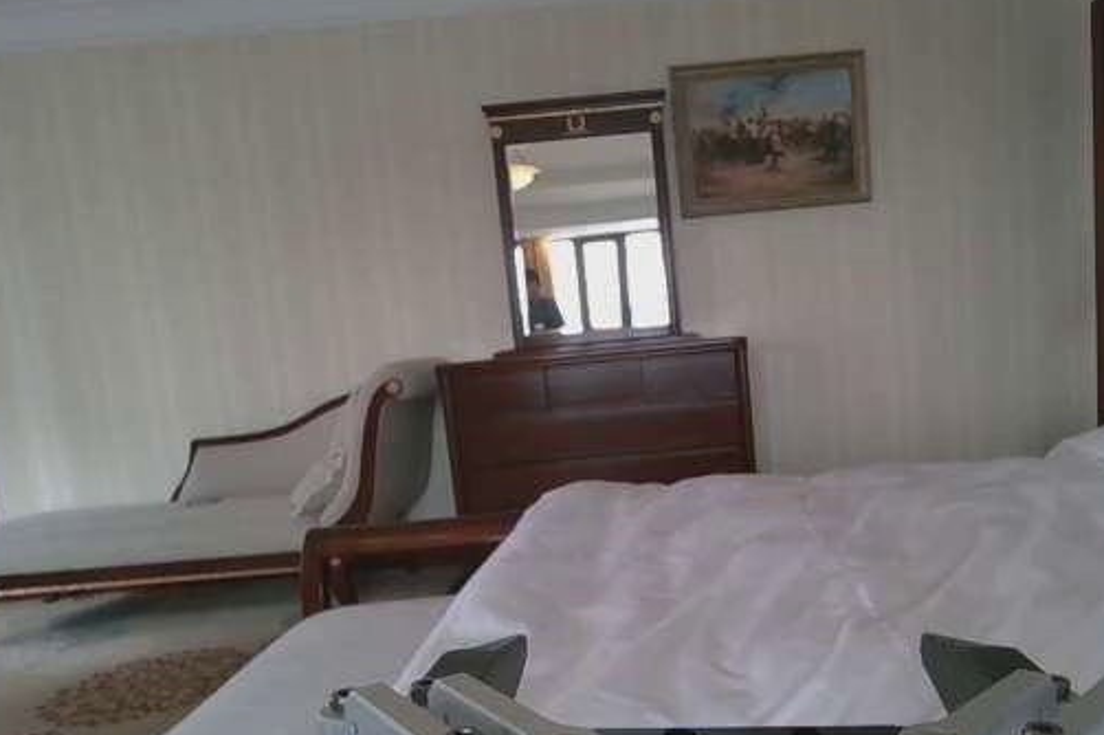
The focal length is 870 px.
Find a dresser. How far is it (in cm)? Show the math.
Location: (654, 410)
Opposite edges: (449, 439), (745, 398)
Apparent size = √((745 − 449)² + (439 − 398)²) = 299 px
Physical size ≈ 112.9 cm
Distance = focal length × physical size / apparent size = 870 × 112.9 / 299 = 328.5 cm
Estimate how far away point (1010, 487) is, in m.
1.473
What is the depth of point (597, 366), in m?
3.253
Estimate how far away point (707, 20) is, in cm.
352.9
